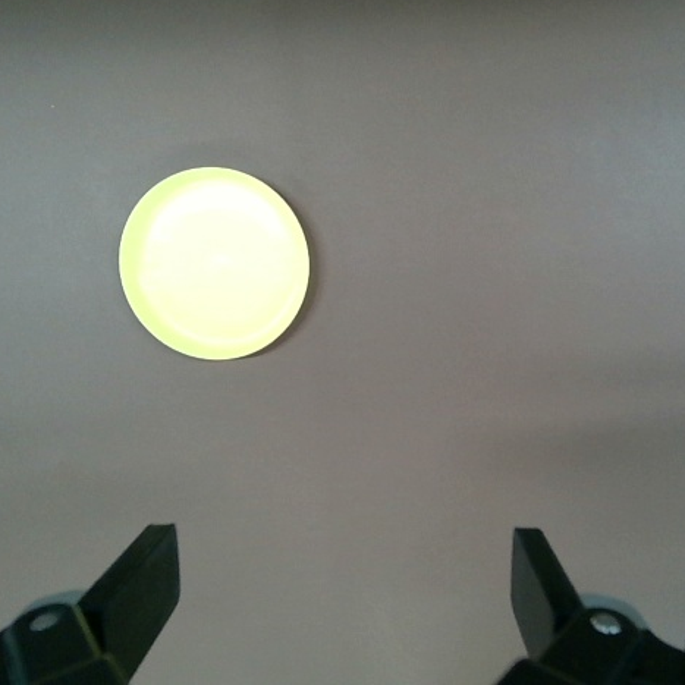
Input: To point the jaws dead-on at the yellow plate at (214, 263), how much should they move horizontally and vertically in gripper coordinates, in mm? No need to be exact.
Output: left: 158 millimeters, up: 84 millimeters
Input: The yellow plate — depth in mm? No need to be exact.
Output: 561 millimeters
